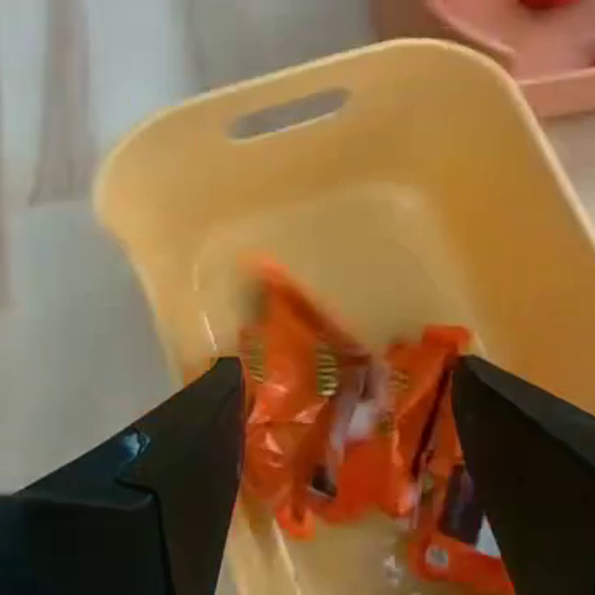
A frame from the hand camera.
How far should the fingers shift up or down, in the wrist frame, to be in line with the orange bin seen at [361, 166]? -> up 0.026 metres
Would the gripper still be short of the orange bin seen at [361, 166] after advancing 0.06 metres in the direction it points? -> yep
